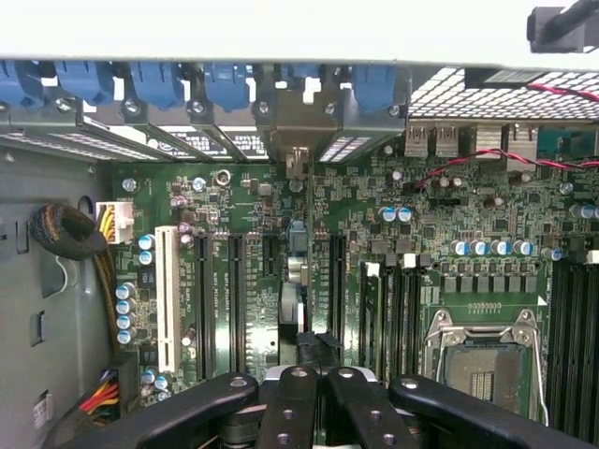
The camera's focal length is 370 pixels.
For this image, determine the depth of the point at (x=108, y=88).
105 mm
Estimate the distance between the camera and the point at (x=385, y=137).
128 mm
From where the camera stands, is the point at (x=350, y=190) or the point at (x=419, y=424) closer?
the point at (x=419, y=424)
